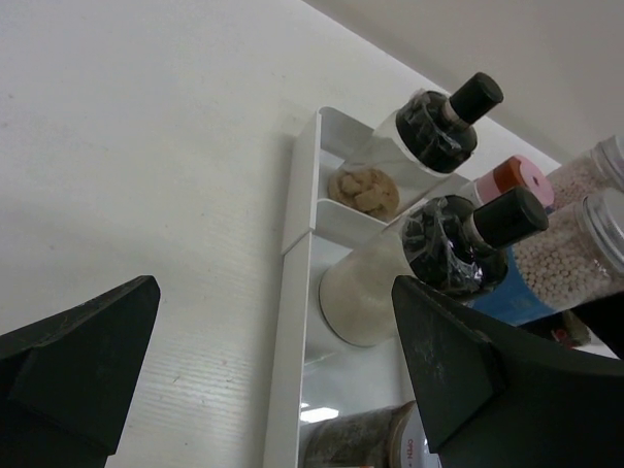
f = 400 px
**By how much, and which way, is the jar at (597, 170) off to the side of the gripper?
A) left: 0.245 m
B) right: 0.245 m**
B

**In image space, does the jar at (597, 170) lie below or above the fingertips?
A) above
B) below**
A

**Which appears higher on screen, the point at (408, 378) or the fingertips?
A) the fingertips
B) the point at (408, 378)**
A

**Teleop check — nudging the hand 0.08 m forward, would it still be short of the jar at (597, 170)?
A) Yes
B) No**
A

